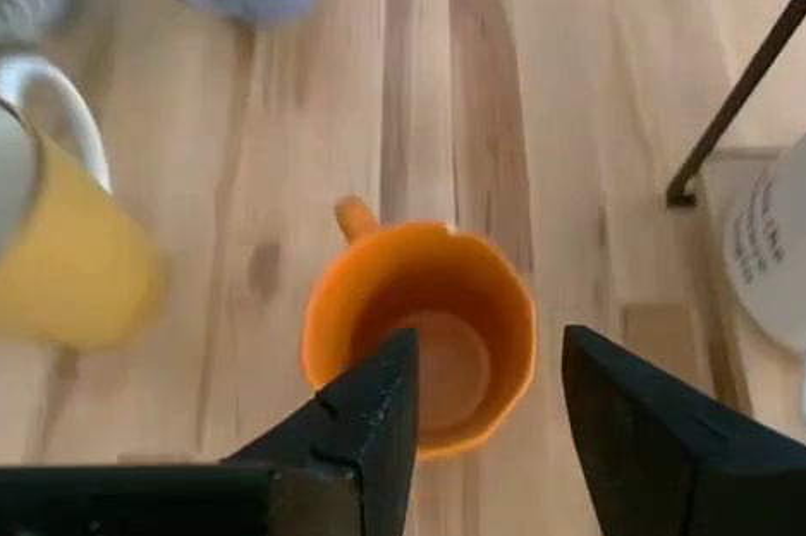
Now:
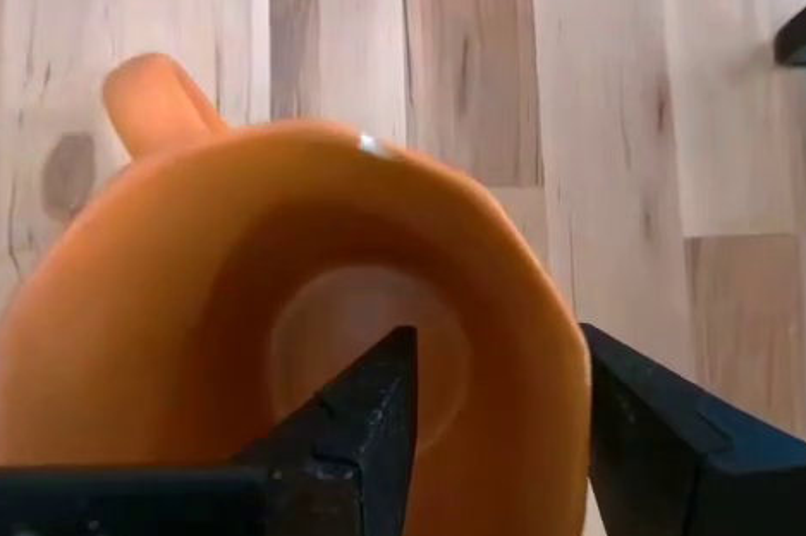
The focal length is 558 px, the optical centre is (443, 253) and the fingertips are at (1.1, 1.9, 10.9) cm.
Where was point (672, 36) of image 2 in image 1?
[607, 190]
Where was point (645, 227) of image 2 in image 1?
[595, 299]
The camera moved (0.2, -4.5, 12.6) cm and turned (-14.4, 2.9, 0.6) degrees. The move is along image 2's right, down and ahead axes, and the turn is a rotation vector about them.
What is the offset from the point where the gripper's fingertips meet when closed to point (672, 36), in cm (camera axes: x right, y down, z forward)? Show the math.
In image 1: (607, 190)
Lens distortion: small
Without the rotation = (607, 190) rotated by (14.4, -2.9, -0.6) degrees = (584, 41)
Parallax in x = 584 − 672 = -88 px
Pixels from centre = 584 − 443 = 141 px
Depth = (focal length × move right − pixels from centre × move ahead) ÷ parallax = (558 × 0.2 − 141 × 12.6) ÷ (-88) = (111.6 − 1776.6) ÷ (-88) = -1665 ÷ (-88) = 18.9 cm
Right of the camera = (x − centre x) × depth ÷ focal length = (672 − 443) × 18.9 ÷ 558 = 7.8 cm
Down from the camera = (y − centre y) × depth ÷ focal length = (36 − 253) × 18.9 ÷ 558 = -7.3 cm
From the fingertips = (right, down, depth) − fingertips = (7.8, -7.3, 18.9) − (1.1, 1.9, 10.9) = (6.7, -9.2, 8.0) cm
Between the fingers? no
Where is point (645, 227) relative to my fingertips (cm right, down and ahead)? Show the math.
In image 1: (595, 299)
Lens distortion: small
Without the rotation = (595, 299) rotated by (14.4, -2.9, -0.6) degrees = (566, 157)
Parallax in x = 566 − 645 = -79 px
Pixels from centre = 566 − 443 = 123 px
Depth = (focal length × move right − pixels from centre × move ahead) ÷ parallax = (558 × 0.2 − 123 × 12.6) ÷ (-79) = (111.6 − 1549.8) ÷ (-79) = -1438.2 ÷ (-79) = 18.2 cm
Right of the camera = (x − centre x) × depth ÷ focal length = (645 − 443) × 18.2 ÷ 558 = 6.6 cm
Down from the camera = (y − centre y) × depth ÷ focal length = (227 − 253) × 18.2 ÷ 558 = -0.8 cm
From the fingertips = (right, down, depth) − fingertips = (6.6, -0.8, 18.2) − (1.1, 1.9, 10.9) = (5.5, -2.7, 7.3) cm
Between the fingers? no
